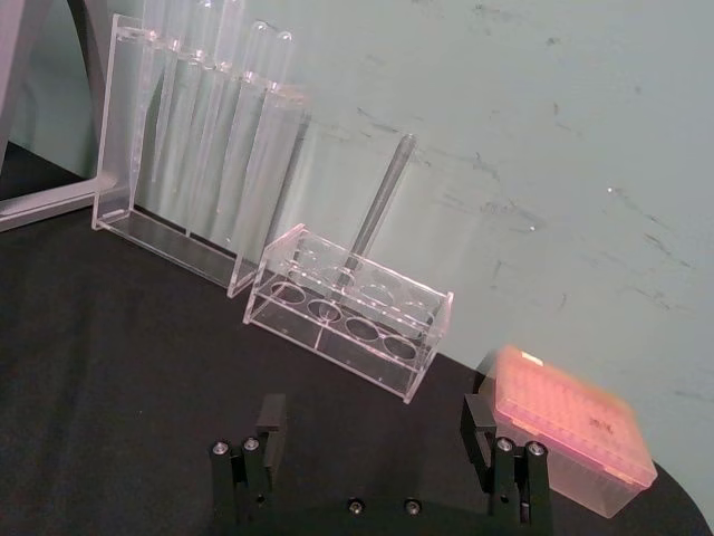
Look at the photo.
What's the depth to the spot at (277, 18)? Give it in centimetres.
36.7
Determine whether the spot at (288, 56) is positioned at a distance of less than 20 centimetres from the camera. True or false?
false
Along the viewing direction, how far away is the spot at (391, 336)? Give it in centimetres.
39.6
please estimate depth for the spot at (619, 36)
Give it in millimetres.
304
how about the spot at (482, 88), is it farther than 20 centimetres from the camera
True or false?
true
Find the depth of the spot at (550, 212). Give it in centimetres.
35.9
